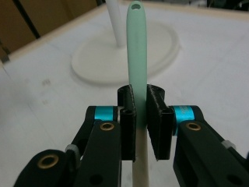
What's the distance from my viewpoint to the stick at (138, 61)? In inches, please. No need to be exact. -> I'd estimate 4in.
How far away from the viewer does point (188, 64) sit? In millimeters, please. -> I'd estimate 264mm.
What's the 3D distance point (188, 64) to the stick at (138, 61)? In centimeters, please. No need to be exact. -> I get 19cm.
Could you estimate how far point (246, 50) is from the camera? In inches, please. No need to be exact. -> Roughly 10in from the viewpoint.
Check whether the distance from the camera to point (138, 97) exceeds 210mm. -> nope
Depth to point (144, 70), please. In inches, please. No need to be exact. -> It's about 4in away.
